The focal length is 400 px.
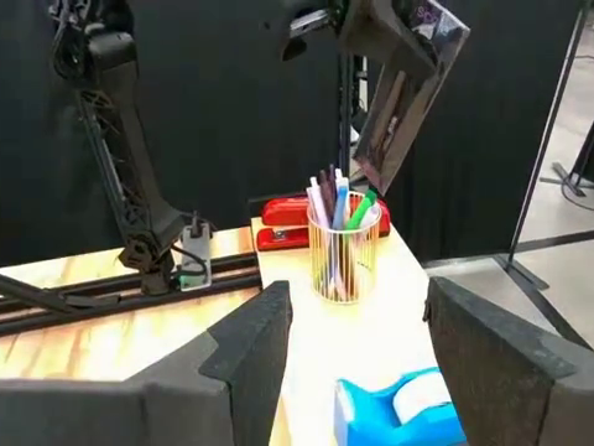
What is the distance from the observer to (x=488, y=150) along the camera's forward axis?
162.8cm

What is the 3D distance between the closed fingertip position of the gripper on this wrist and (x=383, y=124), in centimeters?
29.0

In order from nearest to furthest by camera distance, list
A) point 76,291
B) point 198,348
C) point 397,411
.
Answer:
point 198,348 → point 397,411 → point 76,291

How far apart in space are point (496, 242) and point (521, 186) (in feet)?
0.989

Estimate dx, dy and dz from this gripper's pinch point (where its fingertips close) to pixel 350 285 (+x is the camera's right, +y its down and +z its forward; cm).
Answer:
(4.3, 4.9, 32.9)

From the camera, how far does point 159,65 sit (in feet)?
4.124

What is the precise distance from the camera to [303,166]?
152.1 centimetres

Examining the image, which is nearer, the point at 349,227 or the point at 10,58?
the point at 349,227

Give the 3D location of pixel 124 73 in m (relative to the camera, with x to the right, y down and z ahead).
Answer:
(-0.200, -0.174, 0.478)

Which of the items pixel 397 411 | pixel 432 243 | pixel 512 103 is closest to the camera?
pixel 397 411

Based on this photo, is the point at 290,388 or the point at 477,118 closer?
the point at 290,388

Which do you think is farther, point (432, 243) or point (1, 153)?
point (432, 243)

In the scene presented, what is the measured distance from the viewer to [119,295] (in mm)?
686

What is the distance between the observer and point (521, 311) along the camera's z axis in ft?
5.516

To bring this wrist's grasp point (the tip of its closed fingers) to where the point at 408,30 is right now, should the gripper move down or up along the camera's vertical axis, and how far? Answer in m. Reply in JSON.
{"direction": "up", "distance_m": 0.163}

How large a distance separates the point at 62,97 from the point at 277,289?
138.5 centimetres

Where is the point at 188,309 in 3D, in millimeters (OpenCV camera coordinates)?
(-177, 142, 671)

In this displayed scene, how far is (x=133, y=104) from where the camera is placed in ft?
1.662

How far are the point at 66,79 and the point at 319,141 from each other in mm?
1098

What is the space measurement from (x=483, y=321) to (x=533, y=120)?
6.007ft

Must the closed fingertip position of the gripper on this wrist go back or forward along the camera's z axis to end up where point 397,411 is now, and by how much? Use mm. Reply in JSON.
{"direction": "forward", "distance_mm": 192}

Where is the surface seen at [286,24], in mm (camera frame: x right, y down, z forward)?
(-7, -136, 276)

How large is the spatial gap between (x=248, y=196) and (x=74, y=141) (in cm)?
58.9

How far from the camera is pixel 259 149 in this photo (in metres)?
1.454

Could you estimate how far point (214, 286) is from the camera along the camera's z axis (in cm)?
69.2

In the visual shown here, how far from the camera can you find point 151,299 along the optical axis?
0.677 metres

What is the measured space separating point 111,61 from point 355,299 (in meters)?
0.379
